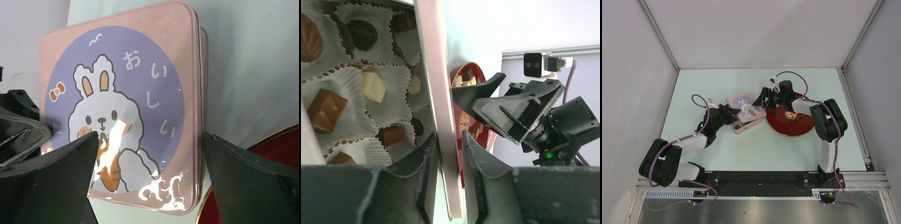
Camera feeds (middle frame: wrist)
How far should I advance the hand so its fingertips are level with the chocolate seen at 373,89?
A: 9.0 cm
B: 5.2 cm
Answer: B
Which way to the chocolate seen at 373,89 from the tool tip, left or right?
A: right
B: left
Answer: B
